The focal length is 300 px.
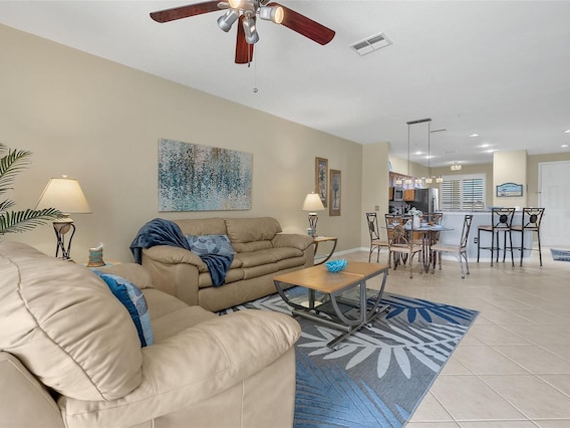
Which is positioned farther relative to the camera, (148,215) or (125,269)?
(148,215)

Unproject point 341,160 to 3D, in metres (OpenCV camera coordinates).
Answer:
(1.26, -1.20, 6.81)

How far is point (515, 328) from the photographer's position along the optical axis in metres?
2.82

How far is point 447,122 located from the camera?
559 centimetres

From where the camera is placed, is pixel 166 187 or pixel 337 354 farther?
pixel 166 187

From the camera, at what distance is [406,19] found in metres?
2.58

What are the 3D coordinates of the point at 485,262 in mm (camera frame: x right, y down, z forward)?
(3915, 953, 6021)

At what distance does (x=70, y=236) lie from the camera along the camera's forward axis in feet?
9.75

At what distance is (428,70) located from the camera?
352 cm

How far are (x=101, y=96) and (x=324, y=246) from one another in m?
4.55

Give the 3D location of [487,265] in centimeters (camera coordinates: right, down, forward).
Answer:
(374, 96, 569)

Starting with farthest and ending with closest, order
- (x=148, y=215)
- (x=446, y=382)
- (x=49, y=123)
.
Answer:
(x=148, y=215)
(x=49, y=123)
(x=446, y=382)

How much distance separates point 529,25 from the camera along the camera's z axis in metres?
2.69

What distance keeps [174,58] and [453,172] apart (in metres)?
10.7

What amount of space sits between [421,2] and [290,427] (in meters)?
2.94

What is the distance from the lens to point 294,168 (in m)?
5.60

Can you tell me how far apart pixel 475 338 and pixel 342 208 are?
4.39m

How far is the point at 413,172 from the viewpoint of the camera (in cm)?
1069

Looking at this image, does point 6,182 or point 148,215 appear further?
point 148,215

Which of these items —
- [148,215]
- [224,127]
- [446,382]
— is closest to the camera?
[446,382]

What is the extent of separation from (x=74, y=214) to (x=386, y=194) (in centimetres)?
611

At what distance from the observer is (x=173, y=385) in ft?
2.96

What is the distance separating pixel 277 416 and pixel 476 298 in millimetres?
3407
